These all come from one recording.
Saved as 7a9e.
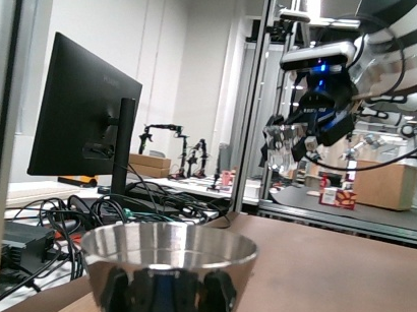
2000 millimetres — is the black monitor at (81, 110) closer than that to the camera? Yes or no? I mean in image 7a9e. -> yes
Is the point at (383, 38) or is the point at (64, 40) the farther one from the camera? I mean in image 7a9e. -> the point at (64, 40)
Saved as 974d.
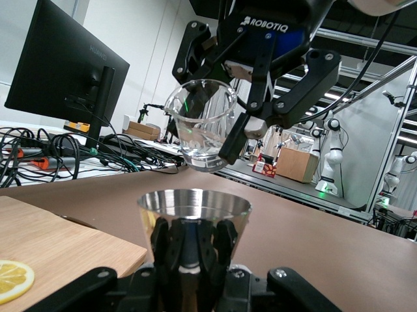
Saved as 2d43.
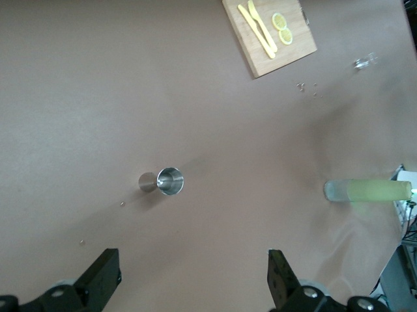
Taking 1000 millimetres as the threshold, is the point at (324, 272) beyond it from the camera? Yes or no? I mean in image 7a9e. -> no
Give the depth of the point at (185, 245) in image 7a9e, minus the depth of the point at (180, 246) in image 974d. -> 64 millimetres
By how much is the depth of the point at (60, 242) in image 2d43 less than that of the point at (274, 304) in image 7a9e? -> 180 millimetres
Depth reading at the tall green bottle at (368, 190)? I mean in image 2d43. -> approximately 718 millimetres
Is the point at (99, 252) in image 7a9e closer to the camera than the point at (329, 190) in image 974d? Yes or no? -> yes
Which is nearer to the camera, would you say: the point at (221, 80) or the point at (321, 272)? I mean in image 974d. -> the point at (221, 80)
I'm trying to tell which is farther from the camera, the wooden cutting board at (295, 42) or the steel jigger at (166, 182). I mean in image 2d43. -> the wooden cutting board
